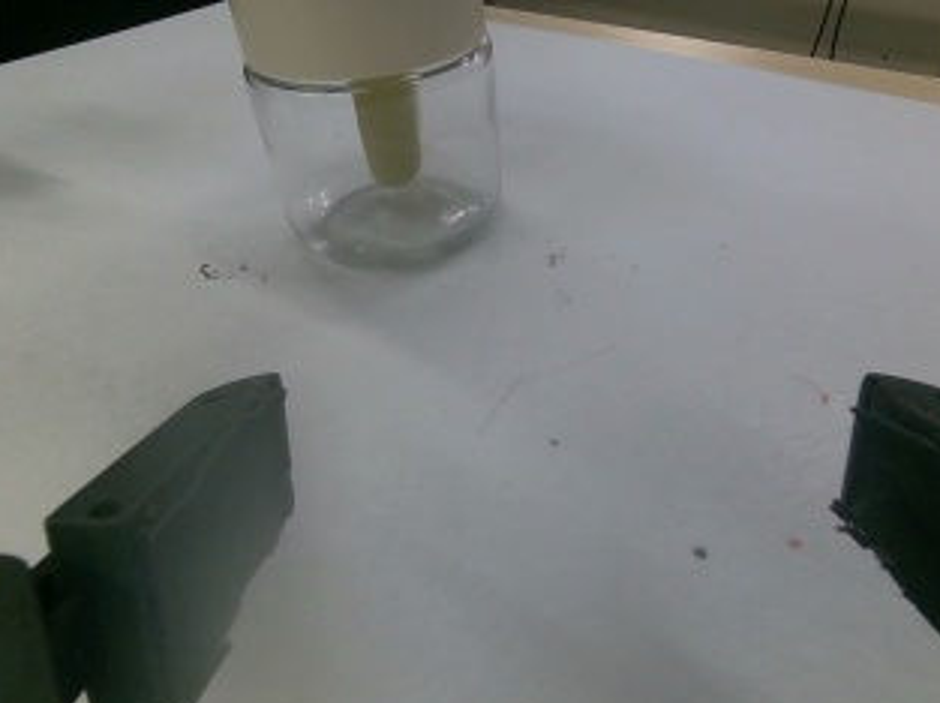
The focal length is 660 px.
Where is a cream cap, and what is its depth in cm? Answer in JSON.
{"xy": [313, 40], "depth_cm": 18.5}
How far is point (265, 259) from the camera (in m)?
0.252
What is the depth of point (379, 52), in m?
0.188
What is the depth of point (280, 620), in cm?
14.4
